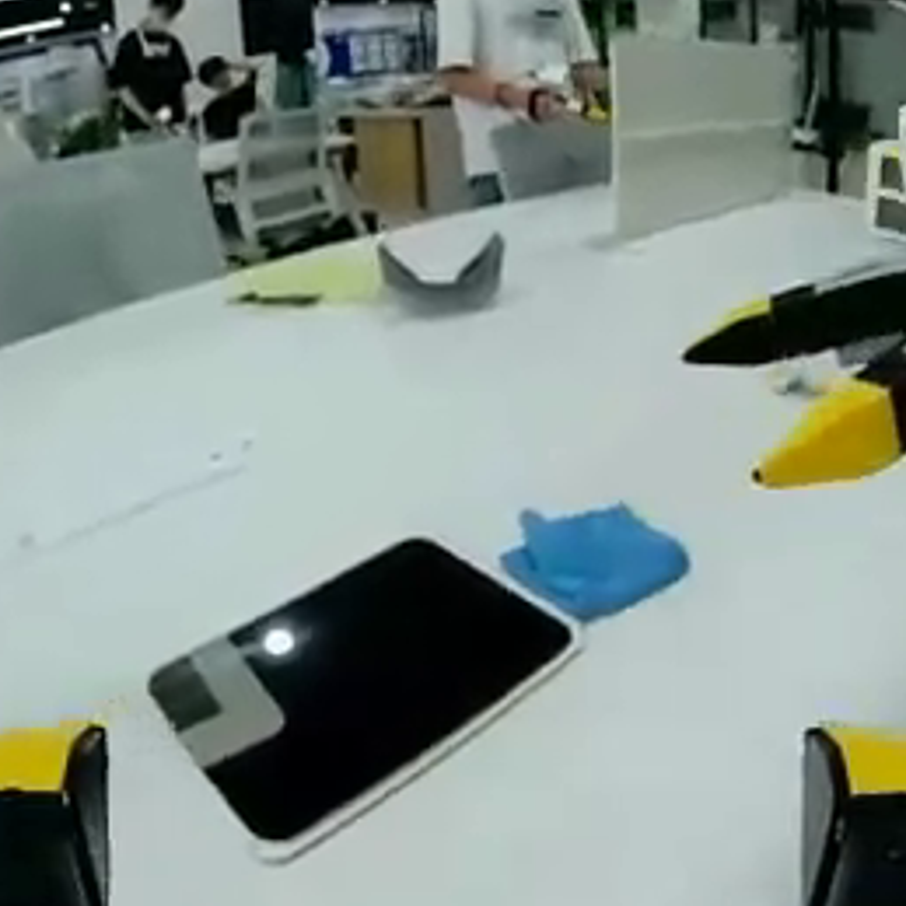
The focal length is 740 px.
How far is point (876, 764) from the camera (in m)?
0.087
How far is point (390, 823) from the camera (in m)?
0.334
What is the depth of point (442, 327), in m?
0.945
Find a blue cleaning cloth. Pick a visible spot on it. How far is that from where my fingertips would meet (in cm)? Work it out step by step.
Where the fingertips would meet: pixel (426, 698), depth: about 12.4 cm
Blue cleaning cloth: pixel (592, 564), depth: about 49.2 cm
Forward = object depth - fingertip depth = 49.2 - 12.4 = 36.8 cm
Right of the fingertips: about 10.6 cm
Down from the fingertips: about 5.4 cm
Total distance = sqrt(forward^2 + right^2 + down^2) = sqrt(36.8^2 + 10.6^2 + 5.4^2) = 38.7 cm
